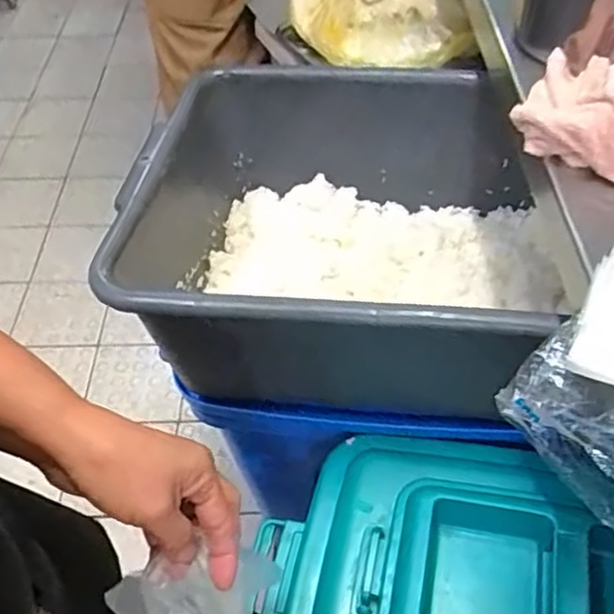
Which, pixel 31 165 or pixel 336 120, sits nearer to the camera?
pixel 336 120

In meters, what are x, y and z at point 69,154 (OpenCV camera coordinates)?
(-0.750, -0.479, 2.176)

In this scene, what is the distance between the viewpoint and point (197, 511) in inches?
15.61

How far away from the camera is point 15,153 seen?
2.222 meters

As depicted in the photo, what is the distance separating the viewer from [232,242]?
0.813 meters

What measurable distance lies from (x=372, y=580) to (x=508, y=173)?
1.605 ft

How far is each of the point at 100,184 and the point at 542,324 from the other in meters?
1.894

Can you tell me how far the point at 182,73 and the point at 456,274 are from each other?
0.666 m

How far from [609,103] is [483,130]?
0.301m

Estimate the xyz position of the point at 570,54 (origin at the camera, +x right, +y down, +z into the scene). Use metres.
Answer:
(0.223, -0.213, 0.565)

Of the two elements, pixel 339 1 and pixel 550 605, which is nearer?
pixel 550 605

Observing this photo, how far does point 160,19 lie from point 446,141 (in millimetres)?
601

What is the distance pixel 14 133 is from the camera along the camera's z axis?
2.232 m

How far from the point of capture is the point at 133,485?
1.181 feet

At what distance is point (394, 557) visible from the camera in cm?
53.8

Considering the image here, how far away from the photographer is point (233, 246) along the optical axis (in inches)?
31.97

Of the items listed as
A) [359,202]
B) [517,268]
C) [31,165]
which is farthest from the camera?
[31,165]

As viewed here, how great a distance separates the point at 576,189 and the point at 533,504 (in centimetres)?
26.8

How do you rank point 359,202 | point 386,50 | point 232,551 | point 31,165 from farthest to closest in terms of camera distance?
1. point 31,165
2. point 386,50
3. point 359,202
4. point 232,551

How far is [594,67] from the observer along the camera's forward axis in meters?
0.535

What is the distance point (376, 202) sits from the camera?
852 mm

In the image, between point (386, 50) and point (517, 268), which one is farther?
point (386, 50)

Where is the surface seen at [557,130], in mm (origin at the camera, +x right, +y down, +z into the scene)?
(185, -130, 489)
